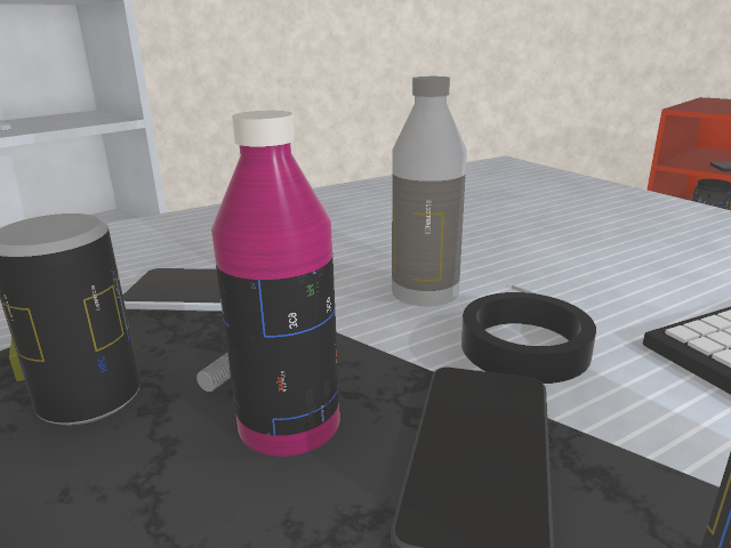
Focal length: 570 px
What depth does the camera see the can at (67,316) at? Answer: 0.329 m
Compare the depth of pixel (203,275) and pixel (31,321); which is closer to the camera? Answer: pixel (31,321)
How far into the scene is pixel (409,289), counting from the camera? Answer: 0.502 m
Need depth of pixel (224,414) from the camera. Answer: 0.367 m
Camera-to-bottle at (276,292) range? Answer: 0.289 m
